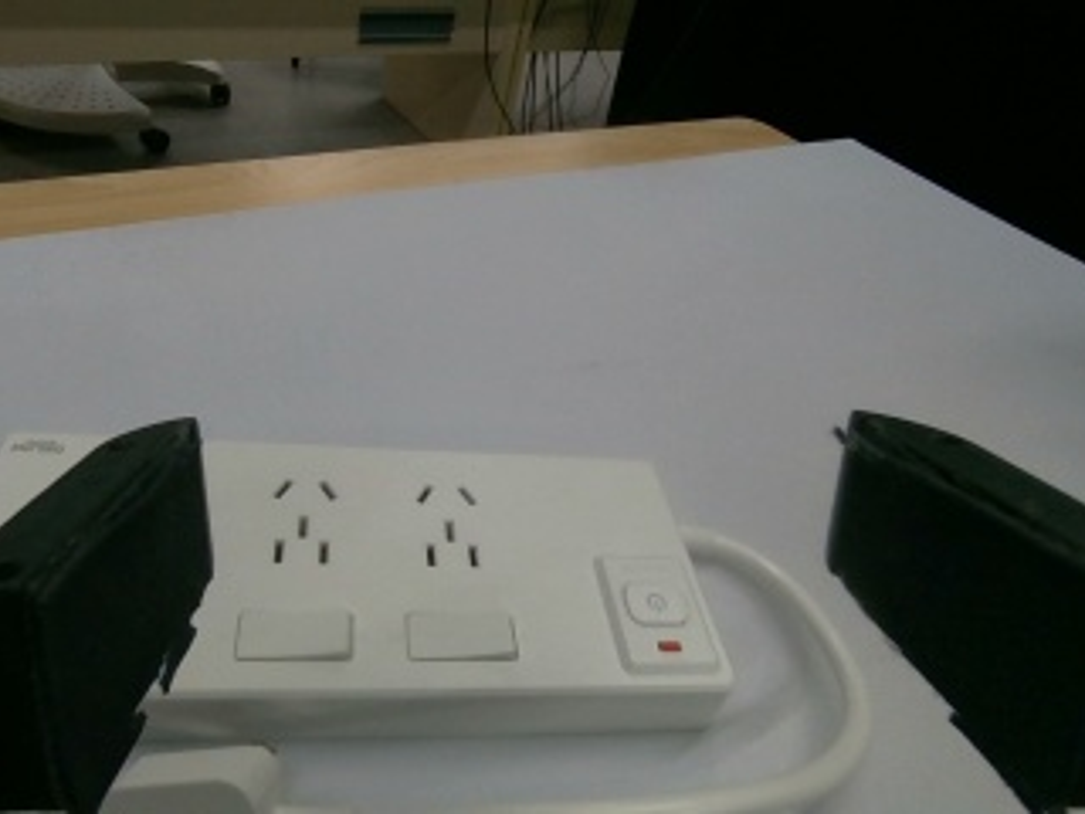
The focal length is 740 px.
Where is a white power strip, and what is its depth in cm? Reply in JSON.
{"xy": [452, 595], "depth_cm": 20.9}
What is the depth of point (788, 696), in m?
0.23
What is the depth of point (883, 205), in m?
0.53
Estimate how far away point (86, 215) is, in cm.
39.7
